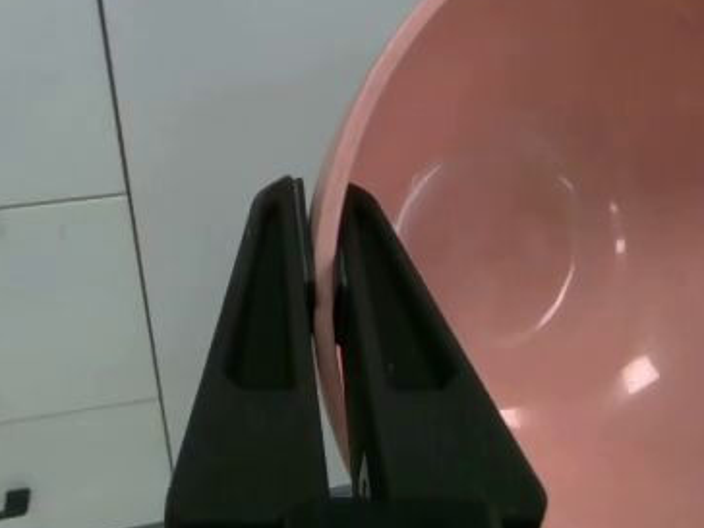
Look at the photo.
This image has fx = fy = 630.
depth from camera for the spot at pixel (677, 453)
[mm]
165 mm.

depth from camera for the spot at pixel (62, 325)
[mm]
433 mm.

depth from camera for the spot at pixel (66, 35)
[mm]
309 mm.

depth from camera for the spot at pixel (627, 109)
[mm]
159 mm.

depth from camera for the spot at pixel (646, 111)
[mm]
158 mm.

depth from camera for the spot at pixel (107, 325)
[mm]
444 mm.

In this picture, how far from the camera is the spot at pixel (378, 117) in mm?
The camera is 134 mm from the spot at pixel (378, 117).

